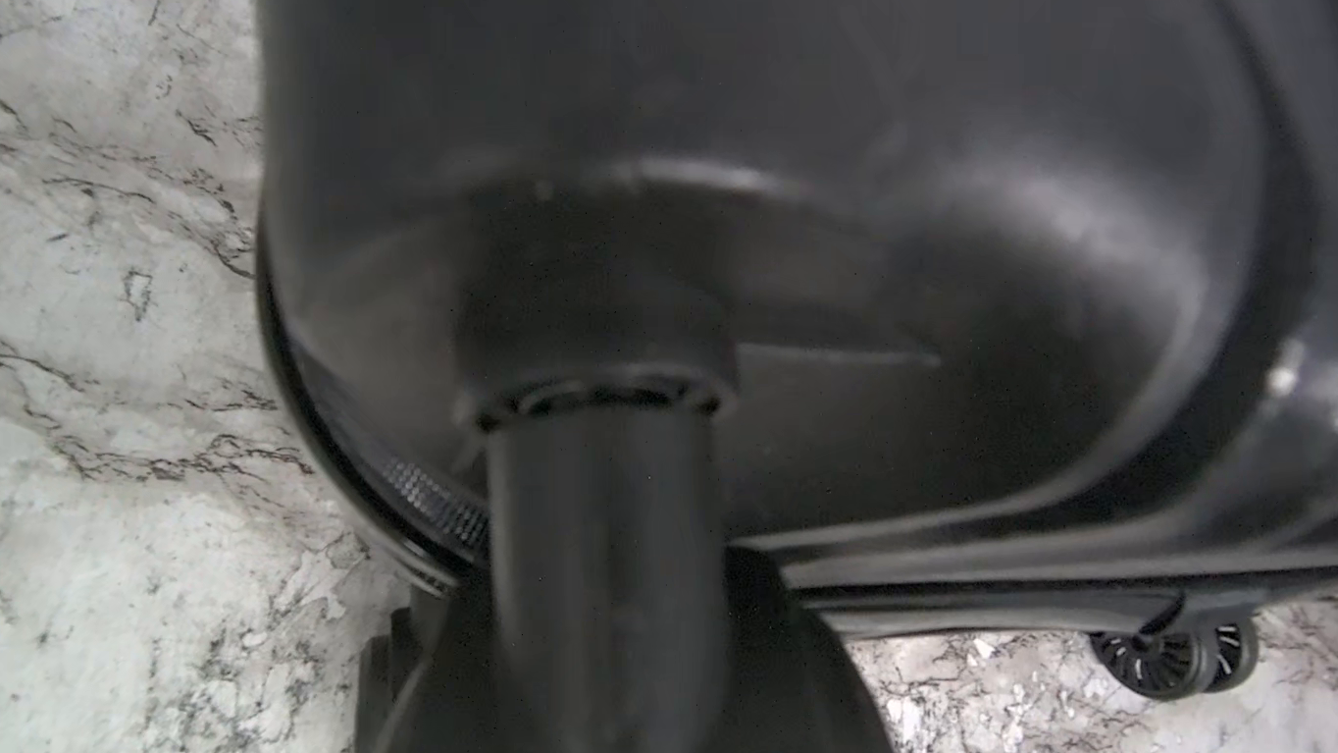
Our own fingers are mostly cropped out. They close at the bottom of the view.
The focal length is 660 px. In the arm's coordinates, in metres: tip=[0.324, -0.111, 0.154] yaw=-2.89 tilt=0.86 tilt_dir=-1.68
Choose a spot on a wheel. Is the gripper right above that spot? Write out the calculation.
Wheel: at (1163, 665)
Going straight down, the gripper lands at: (631, 746)
Error right in the image ≈ 0.285 m
Error up in the image ≈ -0.006 m, after correcting for the viewing angle (in raw pixels, the point is above the landing spot)
Image right, in the arm's axes = (cos(yaw), sin(yaw)) = (cos(-2.89), sin(-2.89)) = (-0.969, -0.249)
Image up, in the arm's axes = (-sin(yaw), cos(yaw)) = (0.249, -0.969)
Move = error right × image right + error up × image up = 0.285 × (-0.969, -0.249) + (-0.006) × (0.249, -0.969) = (-0.278, -0.065) m
Target = tip + move = (0.324, -0.111) + (-0.278, -0.065) = (0.046, -0.176) m
Length of the move = √((-0.278)² + (-0.065)²) = 0.285 m
Lined up (within 0.02 m)? 0.285 ≥ 0.02, so no
